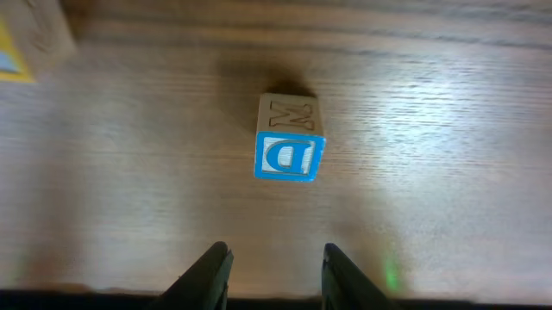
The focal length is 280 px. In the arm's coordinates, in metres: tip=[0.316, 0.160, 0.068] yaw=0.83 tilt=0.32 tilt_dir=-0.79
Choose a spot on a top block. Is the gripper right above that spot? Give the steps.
Top block: pixel (290, 132)
Spot straight below the gripper: (275, 161)
Error right in the picture ≈ 0.006 m
Error up in the picture ≈ 0.016 m
Picture right, in the arm's axes = (cos(yaw), sin(yaw)) = (cos(0.83), sin(0.83)) = (0.675, 0.738)
Picture up, in the arm's axes = (-sin(yaw), cos(yaw)) = (-0.738, 0.675)
Move = error right × picture right + error up × picture up = 0.006 × (0.675, 0.738) + 0.016 × (-0.738, 0.675) = (-0.008, 0.015) m
Goal = tip + move = (0.316, 0.160) + (-0.008, 0.015) = (0.308, 0.175) m
Distance to move = √((-0.008)² + 0.015²) = 0.017 m
Lined up (within 0.02 m)? 0.017 < 0.02, so yes
